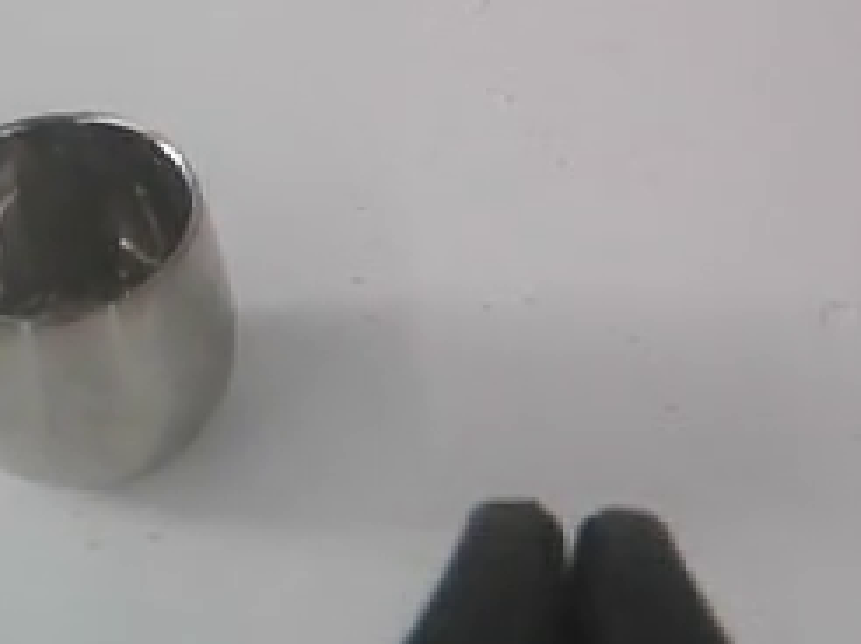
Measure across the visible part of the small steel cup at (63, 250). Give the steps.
True size: about 9.3 cm
Edges: (36, 116), (110, 483)
Size in the image = sqrt((110 - 36)^2 + (483 - 116)^2) = 374 px
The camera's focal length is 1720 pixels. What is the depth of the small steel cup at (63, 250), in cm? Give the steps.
Depth = focal length * true size / size in the image = 1720 * 9.3 / 374 = 42.8 cm
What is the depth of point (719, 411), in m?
0.472
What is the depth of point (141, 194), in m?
0.441
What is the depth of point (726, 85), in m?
0.562
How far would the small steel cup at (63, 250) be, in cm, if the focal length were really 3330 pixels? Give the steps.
Depth = focal length * true size / size in the image = 3330 * 9.3 / 374 = 82.8 cm
